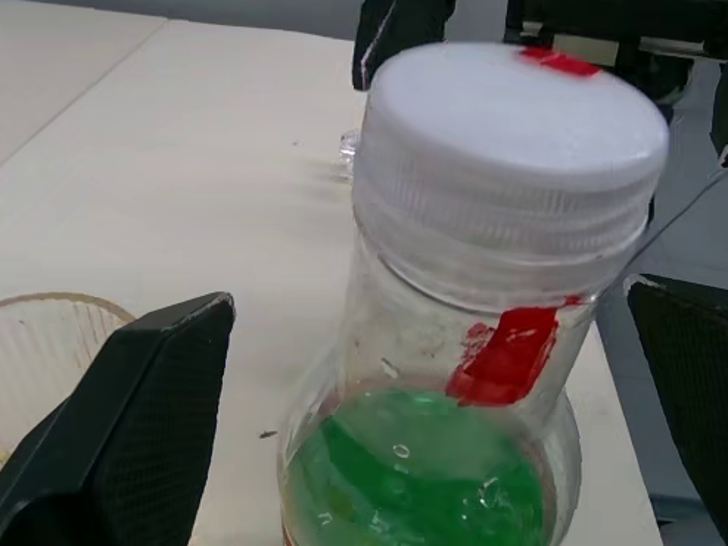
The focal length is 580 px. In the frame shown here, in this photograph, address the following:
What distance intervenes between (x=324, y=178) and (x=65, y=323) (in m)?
0.260

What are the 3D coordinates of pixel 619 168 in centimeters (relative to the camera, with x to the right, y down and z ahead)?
(2.9, -1.2, 6.5)

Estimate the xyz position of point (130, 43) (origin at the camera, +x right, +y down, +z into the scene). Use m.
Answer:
(-0.237, -0.233, 0.583)

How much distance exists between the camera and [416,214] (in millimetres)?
66

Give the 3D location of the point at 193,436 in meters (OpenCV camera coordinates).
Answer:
(-0.023, 0.022, 0.080)

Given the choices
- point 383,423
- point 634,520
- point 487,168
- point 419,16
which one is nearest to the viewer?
point 487,168

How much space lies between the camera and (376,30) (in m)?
0.130

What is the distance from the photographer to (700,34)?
0.146 m

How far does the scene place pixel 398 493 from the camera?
0.342 ft

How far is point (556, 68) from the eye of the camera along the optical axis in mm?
81

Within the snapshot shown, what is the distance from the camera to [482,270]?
6.8 centimetres

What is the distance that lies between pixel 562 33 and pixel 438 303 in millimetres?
125

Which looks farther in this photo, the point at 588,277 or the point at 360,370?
the point at 360,370

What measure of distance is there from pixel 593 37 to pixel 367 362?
121 millimetres

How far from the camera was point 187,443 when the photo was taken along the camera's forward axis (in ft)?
0.257

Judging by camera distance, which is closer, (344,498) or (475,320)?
(475,320)

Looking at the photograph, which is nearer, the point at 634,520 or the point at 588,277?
the point at 588,277

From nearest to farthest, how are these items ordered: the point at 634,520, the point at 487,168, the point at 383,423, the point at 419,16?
the point at 487,168
the point at 383,423
the point at 419,16
the point at 634,520

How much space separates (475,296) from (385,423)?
38mm

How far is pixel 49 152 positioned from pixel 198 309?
40.9 centimetres

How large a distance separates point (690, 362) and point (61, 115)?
1.651ft

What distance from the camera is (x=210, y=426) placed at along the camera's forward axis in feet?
0.287

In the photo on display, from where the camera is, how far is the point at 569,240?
0.068 meters
